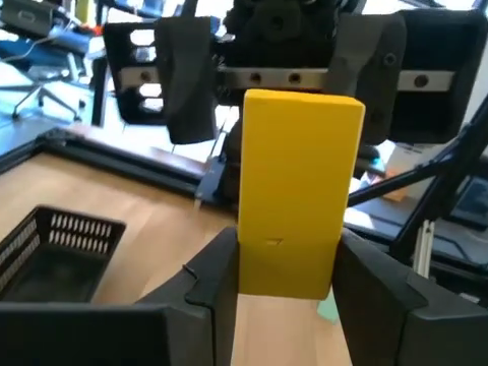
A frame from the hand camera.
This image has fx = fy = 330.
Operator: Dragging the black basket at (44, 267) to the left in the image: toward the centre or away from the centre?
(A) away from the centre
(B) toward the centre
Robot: (A) away from the centre
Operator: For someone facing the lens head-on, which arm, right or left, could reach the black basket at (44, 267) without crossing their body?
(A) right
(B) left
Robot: (A) right
